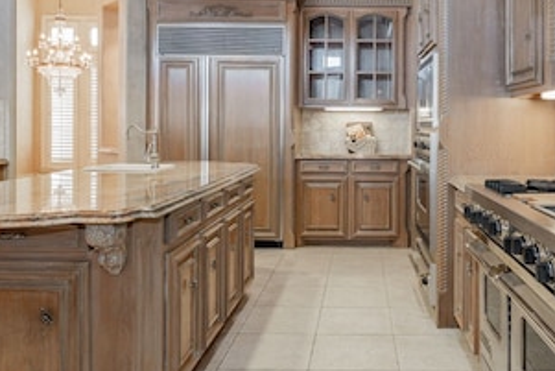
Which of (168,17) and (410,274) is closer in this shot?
(410,274)

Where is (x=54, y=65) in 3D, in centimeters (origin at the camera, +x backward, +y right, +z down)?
(-500, -183, -103)

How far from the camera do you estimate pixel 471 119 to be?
3.27 meters

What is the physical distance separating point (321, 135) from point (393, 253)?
4.85 ft

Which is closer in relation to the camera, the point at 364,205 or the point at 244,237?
the point at 244,237

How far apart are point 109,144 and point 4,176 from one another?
2025 millimetres

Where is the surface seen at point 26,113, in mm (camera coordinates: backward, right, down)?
(-5534, -2242, -688)

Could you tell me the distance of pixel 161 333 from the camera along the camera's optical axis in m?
2.42

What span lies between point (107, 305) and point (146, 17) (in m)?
3.96

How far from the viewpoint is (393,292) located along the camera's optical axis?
415 centimetres

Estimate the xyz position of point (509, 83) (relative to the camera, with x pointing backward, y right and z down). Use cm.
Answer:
(-313, 137, -60)

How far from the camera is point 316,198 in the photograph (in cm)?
559

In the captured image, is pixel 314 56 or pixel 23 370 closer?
pixel 23 370

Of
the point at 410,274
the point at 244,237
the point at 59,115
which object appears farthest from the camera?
the point at 59,115

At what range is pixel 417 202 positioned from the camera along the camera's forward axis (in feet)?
14.0

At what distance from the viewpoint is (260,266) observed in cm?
498

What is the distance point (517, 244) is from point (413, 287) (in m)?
2.58

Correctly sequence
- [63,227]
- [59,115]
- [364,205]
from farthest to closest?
[59,115] > [364,205] > [63,227]

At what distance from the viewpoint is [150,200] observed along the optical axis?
230cm

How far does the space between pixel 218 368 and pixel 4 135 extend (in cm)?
315

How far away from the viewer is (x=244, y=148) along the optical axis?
5.55 meters

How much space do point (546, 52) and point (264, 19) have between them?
331cm

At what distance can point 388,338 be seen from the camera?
3.30 metres
